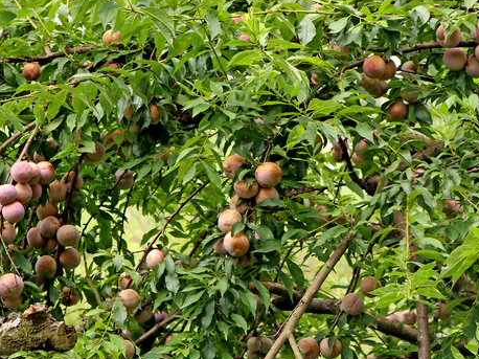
Query: Determine the physical width of the tree branch near x=334, y=310. Tell me briefly.
Result: 0.03 meters, roughly.
Query: I need the actual distance from the tree branch near x=334, y=310 to the cluster of plums near x=6, y=220, not the on-screen one. Tell me briefly.
Result: 0.71 meters
